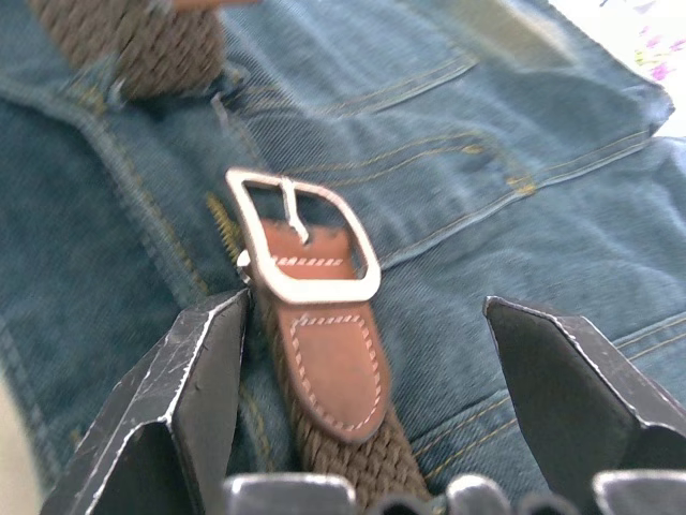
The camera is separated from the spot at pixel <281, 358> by 0.094 metres.
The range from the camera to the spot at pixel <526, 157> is 0.211 metres.
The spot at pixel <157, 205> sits 0.111 metres from the camera.
